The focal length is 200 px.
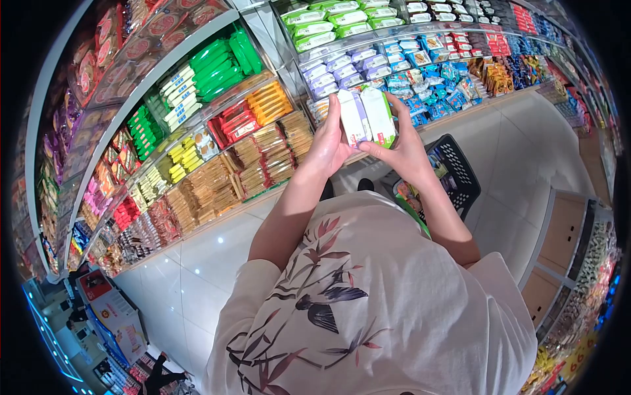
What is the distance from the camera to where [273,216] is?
13.38 inches

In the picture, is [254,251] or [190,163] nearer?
[254,251]

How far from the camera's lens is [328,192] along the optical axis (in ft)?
4.57

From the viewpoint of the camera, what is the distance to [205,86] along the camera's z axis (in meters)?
0.34

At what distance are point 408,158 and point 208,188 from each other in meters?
0.88

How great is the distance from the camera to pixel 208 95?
1.159 ft

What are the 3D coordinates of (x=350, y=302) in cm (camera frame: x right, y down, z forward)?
(2.6, 9.7, 17.5)

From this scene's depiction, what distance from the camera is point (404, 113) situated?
0.863 ft

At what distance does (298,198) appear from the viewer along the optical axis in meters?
0.33

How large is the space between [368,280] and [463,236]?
224 mm

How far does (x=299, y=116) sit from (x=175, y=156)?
0.59 metres

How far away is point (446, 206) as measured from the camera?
0.28 meters

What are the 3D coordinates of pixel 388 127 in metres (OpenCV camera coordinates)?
(0.099, -0.111, 0.279)

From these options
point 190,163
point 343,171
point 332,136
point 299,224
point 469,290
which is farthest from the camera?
point 343,171

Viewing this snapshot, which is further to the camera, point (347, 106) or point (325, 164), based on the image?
point (325, 164)

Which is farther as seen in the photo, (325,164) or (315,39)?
(315,39)

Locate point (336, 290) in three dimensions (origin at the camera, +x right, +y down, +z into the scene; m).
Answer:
(0.013, 0.089, 0.188)

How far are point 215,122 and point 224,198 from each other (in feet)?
1.20

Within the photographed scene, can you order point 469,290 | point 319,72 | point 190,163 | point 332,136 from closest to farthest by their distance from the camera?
1. point 469,290
2. point 332,136
3. point 319,72
4. point 190,163

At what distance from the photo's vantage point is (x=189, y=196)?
0.91 meters

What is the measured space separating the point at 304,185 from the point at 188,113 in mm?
345

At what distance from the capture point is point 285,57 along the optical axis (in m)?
0.49

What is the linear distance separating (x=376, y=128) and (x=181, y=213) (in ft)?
3.39
